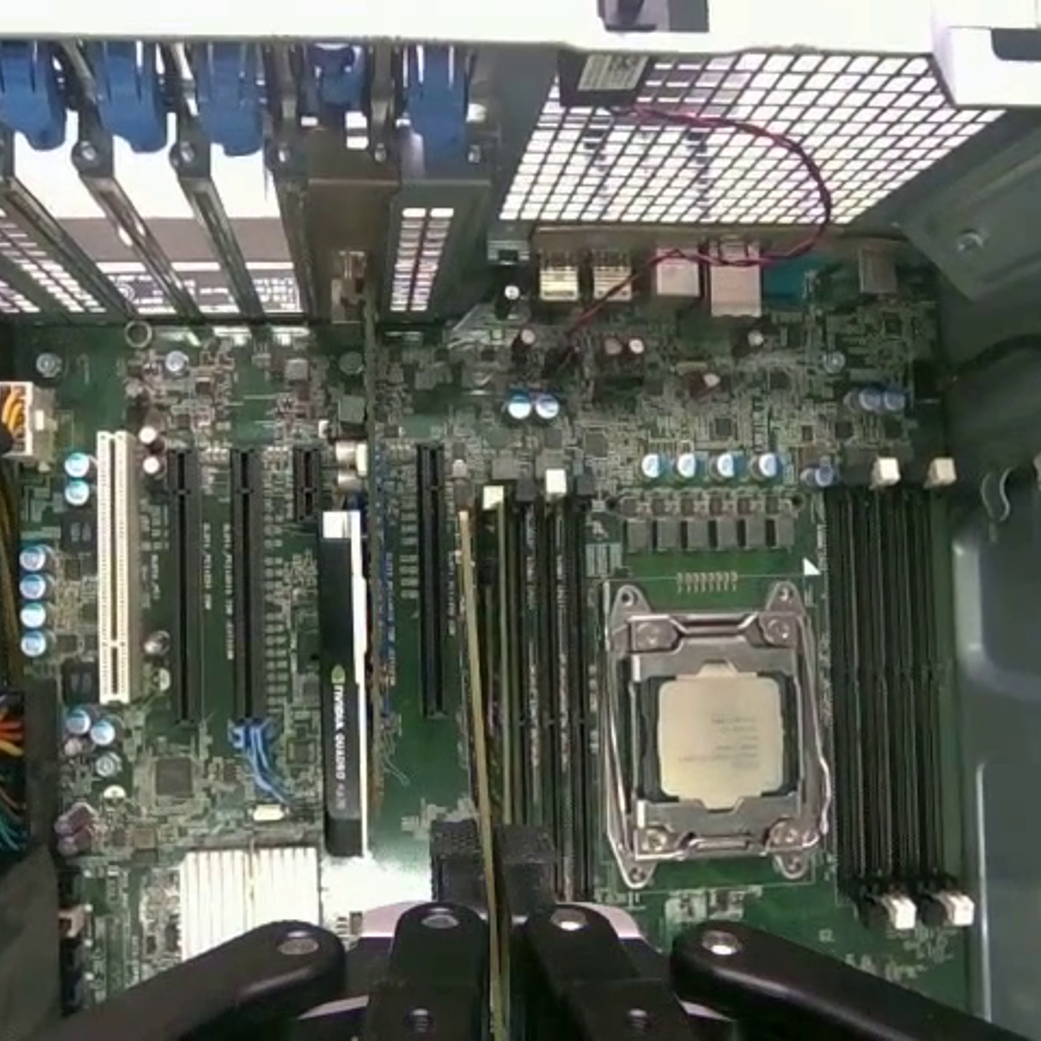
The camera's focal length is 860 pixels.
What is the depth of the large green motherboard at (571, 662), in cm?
29.1
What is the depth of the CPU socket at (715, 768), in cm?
29.1
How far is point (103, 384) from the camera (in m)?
0.285
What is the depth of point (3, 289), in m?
0.248
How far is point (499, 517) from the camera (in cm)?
28.8
